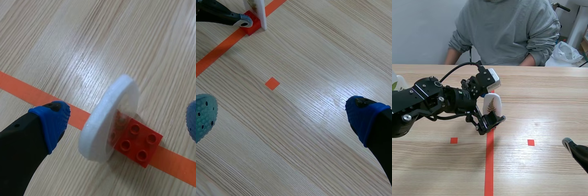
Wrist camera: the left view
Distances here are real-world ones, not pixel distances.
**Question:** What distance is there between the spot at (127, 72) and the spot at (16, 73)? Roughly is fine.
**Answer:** about 15 cm

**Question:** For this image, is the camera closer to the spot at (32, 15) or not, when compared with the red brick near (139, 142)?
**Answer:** no

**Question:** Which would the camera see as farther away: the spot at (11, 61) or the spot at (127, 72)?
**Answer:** the spot at (11, 61)

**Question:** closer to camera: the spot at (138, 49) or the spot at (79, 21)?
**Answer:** the spot at (138, 49)

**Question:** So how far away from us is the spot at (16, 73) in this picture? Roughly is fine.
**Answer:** about 24 cm

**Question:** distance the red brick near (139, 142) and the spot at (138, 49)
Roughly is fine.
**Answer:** about 11 cm

